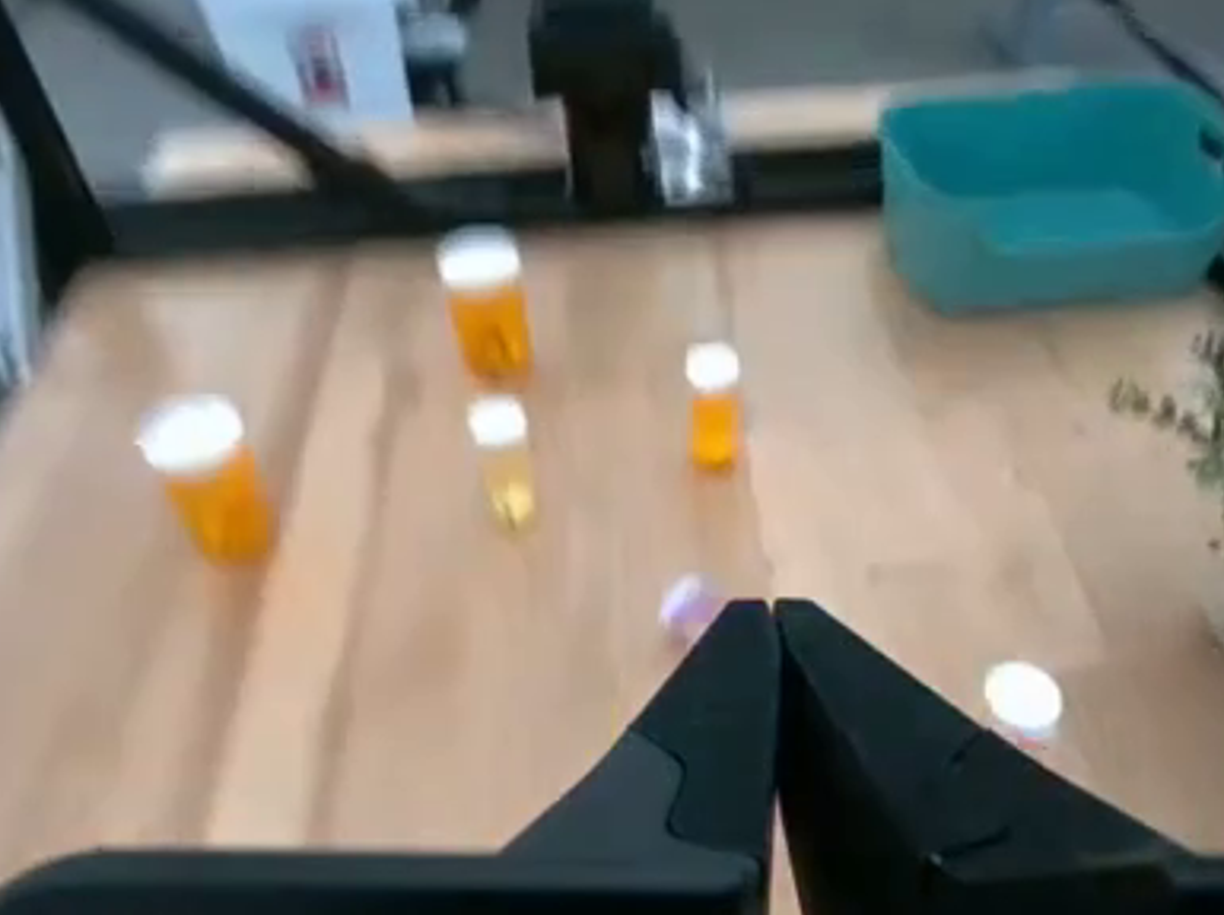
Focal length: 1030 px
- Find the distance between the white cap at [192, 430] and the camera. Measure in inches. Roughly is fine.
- 18 in, roughly.
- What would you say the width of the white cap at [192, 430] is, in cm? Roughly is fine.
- Just about 5 cm.
